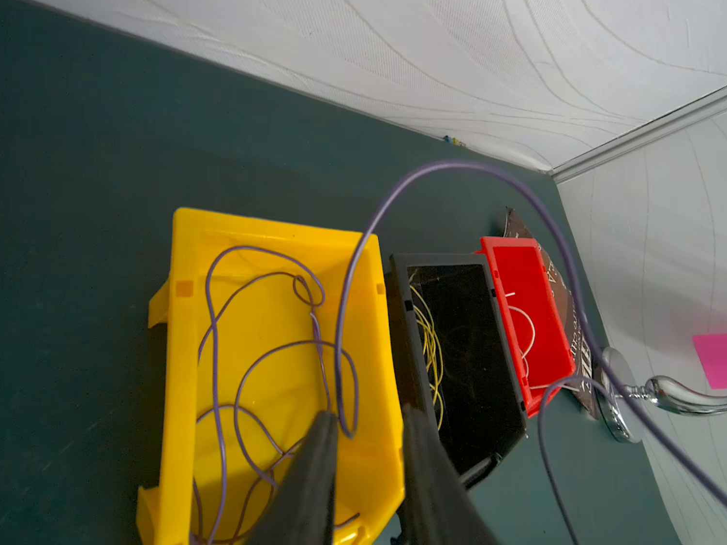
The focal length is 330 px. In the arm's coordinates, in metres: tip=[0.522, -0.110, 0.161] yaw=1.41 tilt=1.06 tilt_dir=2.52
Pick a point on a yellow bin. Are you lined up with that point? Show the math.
Yellow bin: pixel (264, 320)
Spot straight below the gripper: (222, 415)
Error right in the image ≈ 0.018 m
Error up in the image ≈ 0.056 m
Image right, in the arm's axes = (cos(yaw), sin(yaw)) = (cos(1.41), sin(1.41)) = (0.160, 0.987)
Image up, in the arm's axes = (-sin(yaw), cos(yaw)) = (-0.987, 0.160)
Move = error right × image right + error up × image up = 0.018 × (0.160, 0.987) + 0.056 × (-0.987, 0.160) = (-0.052, 0.027) m
New position = tip + move = (0.522, -0.110) + (-0.052, 0.027) = (0.470, -0.083) m
Length of the move = √((-0.052)² + 0.027²) = 0.059 m
Lined up (within 0.02 m)? 0.059 ≥ 0.02, so no
